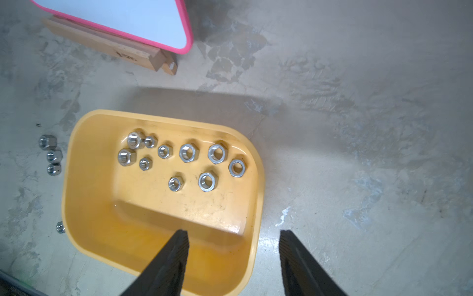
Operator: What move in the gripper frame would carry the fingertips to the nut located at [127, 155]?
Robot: left by 17.0 cm; down by 4.1 cm; forward by 16.5 cm
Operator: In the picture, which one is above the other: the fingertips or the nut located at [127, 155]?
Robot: the nut located at [127, 155]
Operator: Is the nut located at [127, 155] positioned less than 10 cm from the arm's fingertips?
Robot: no
